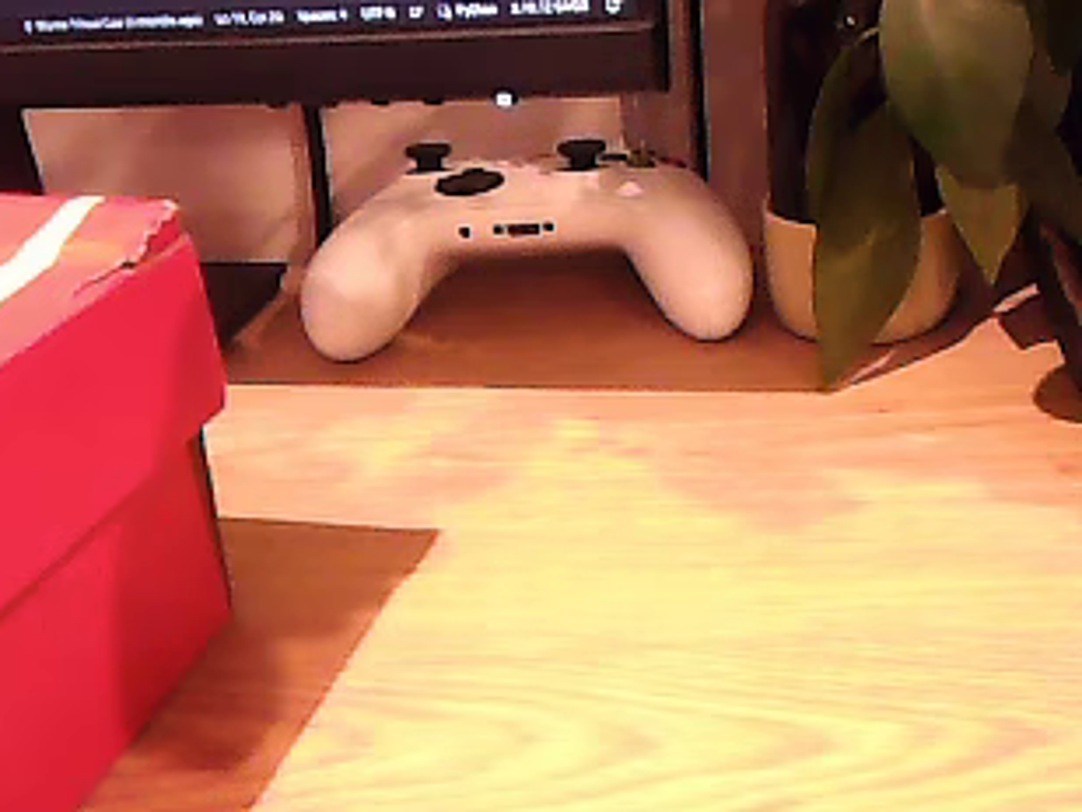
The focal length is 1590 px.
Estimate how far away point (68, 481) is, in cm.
32.9
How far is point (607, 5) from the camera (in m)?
0.411
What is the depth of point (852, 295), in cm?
50.2
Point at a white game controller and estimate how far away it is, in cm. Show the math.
Location: (593, 197)
Edge pixels: (313, 256), (736, 231)
Size in the image = sqrt((736 - 313)^2 + (256 - 231)^2) = 424 px
True size: about 14.8 cm
Distance from the camera = focal length * true size / size in the image = 1590 * 14.8 / 424 = 55.5 cm
